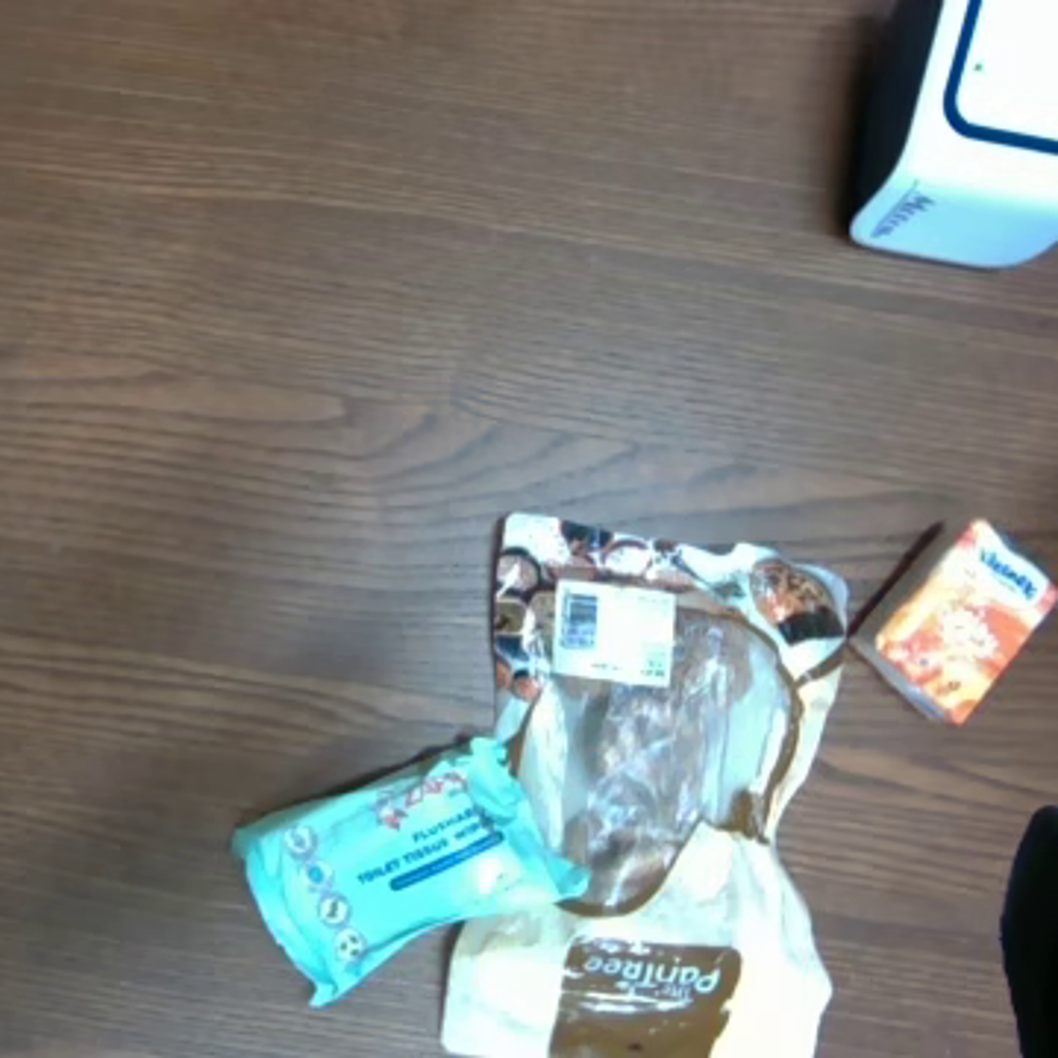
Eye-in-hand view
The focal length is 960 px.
Could you tell me whether the orange box would fit into a gap 32 mm wide? Nope
How far off is the white boxy barcode scanner from whoever took this picture, in millimetres? Digits only. 383
What does the white barcode label measure across, in millimetres? Digits only. 48
Work out how long the orange box is. In millimetres, please. Digits only. 79
